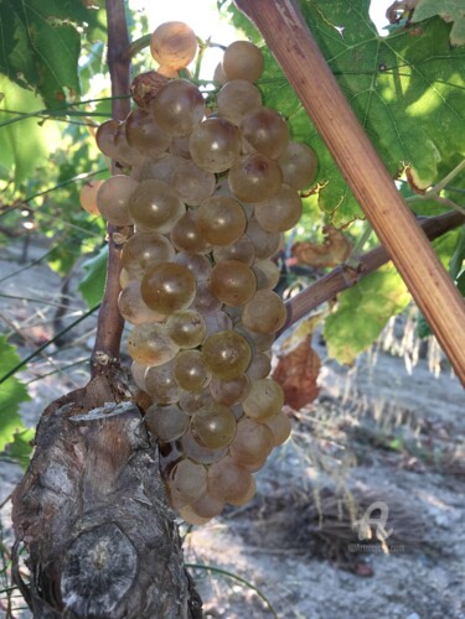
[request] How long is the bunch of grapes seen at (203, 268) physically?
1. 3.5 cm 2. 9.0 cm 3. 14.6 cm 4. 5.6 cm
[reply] 3
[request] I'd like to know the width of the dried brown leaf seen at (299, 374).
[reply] 2.1 cm
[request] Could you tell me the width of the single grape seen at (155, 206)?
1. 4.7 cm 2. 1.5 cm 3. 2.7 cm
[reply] 2
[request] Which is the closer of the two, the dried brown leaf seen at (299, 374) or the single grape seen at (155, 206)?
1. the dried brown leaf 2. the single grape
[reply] 2
